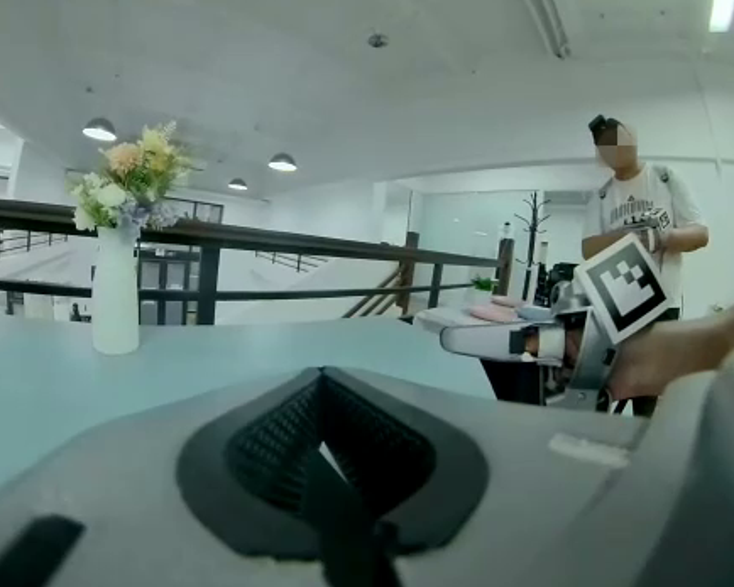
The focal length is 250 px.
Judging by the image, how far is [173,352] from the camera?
1.377 feet

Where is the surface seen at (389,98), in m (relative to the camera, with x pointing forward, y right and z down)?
(3.318, 0.484, -2.999)

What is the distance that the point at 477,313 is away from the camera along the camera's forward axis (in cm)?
126.3

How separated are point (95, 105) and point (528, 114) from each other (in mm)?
6691

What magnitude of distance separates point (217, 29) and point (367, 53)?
6.402 feet

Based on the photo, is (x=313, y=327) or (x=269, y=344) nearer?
(x=269, y=344)

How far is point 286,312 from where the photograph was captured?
2.29 metres

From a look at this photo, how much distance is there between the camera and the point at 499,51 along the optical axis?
2.20 metres

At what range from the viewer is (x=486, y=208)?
4.51m

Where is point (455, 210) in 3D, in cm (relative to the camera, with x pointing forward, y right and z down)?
(488.3, 180.6, -158.6)

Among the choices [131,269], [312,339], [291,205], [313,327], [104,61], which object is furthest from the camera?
[291,205]

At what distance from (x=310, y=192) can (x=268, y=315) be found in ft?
12.71

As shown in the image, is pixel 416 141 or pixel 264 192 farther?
pixel 264 192

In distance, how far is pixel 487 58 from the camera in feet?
7.94

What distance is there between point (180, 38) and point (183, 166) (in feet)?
12.08

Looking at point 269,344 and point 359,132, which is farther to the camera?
point 359,132

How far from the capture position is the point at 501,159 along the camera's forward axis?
9.093 ft

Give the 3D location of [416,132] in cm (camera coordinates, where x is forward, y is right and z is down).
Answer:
(329.5, 81.7, -230.0)

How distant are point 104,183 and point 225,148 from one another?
18.791 ft

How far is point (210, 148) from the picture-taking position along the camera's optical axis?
4.33 meters

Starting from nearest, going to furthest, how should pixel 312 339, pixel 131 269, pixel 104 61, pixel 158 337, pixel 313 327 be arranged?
pixel 131 269, pixel 158 337, pixel 312 339, pixel 313 327, pixel 104 61

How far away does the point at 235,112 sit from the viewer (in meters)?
3.35

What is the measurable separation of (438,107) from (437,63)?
2.001 ft
